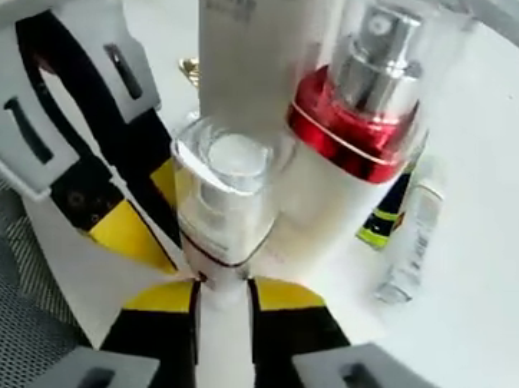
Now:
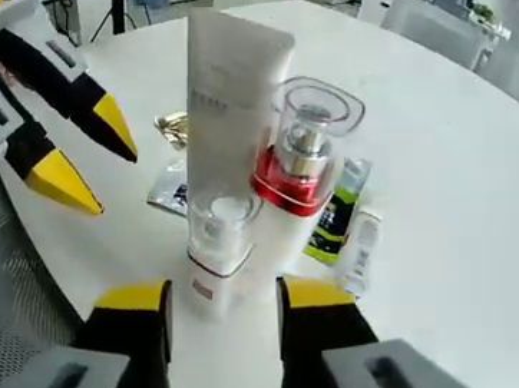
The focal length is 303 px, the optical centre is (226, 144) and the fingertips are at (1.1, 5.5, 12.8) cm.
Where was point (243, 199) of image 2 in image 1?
[263, 142]
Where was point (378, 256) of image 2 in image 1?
[436, 245]
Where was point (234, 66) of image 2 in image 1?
out of view
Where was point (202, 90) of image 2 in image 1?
out of view
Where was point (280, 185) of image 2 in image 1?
[336, 123]
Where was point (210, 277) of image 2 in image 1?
[209, 263]
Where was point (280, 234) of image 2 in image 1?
[330, 200]
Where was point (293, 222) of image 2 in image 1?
[352, 185]
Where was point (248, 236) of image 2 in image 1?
[271, 202]
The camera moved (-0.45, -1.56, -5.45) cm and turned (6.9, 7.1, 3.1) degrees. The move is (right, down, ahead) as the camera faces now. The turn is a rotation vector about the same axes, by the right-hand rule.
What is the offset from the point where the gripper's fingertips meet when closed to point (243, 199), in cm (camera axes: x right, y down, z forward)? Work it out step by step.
In image 1: (263, 142)
Lens distortion: small
With the camera's turn undone = (263, 142) rotated by (-6.9, -7.1, -3.1) degrees = (226, 178)
Disparity in y = 178 − 199 = -21 px
Pixels from centre = 178 − 144 = 34 px
Depth = (focal length × move down − pixels from centre × move ahead) ÷ disparity = (303 × (-1.56) − 34 × (-5.45)) ÷ (-21) = (-472.68 − (-185.3)) ÷ (-21) = -287.38 ÷ (-21) = 13.7 cm
Right of the camera = (x − centre x) × depth ÷ focal length = (243 − 226) × 13.7 ÷ 303 = 0.8 cm
Down from the camera = (y − centre y) × depth ÷ focal length = (199 − 144) × 13.7 ÷ 303 = 2.5 cm
From the fingertips = (right, down, depth) − fingertips = (0.8, 2.5, 13.7) − (1.1, 5.5, 12.8) = (-0.3, -3.0, 0.9) cm
Between the fingers? no
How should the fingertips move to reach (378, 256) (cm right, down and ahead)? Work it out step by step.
In image 1: (436, 245)
Lens distortion: too large to triangulate
Estimated depth ≈ 24.2 cm
Right of the camera ≈ 14.1 cm
Down from the camera ≈ 10.4 cm
From the fingertips = (right, down, depth) − fingertips = (14.1, 10.4, 24.2) − (1.1, 5.5, 12.8) = (13.0, 4.9, 11.4) cm
Between the fingers? no
